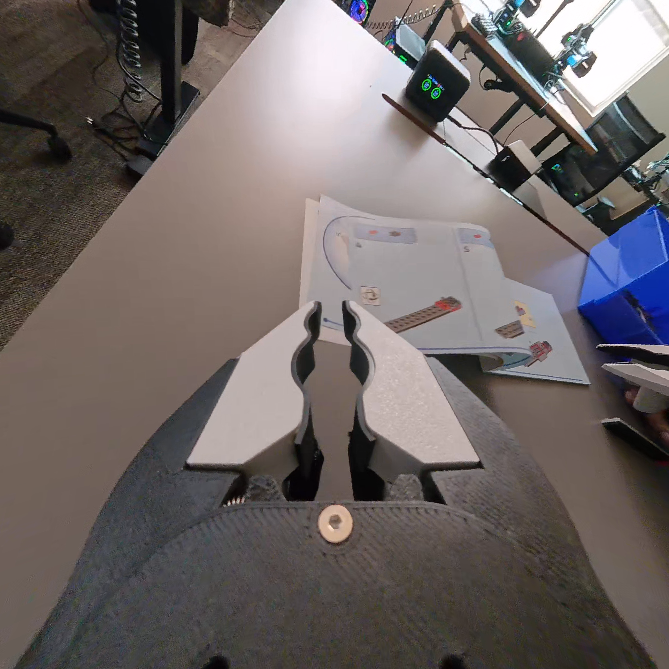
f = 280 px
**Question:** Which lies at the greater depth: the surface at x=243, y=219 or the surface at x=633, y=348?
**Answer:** surface at x=633, y=348

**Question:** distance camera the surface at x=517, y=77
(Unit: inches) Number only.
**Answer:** 63

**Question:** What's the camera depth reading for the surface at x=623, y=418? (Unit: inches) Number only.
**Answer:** 14

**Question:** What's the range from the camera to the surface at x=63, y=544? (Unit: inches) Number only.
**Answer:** 4

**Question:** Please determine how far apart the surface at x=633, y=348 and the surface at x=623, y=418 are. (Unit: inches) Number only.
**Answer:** 3

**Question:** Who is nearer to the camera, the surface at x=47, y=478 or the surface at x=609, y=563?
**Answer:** surface at x=47, y=478

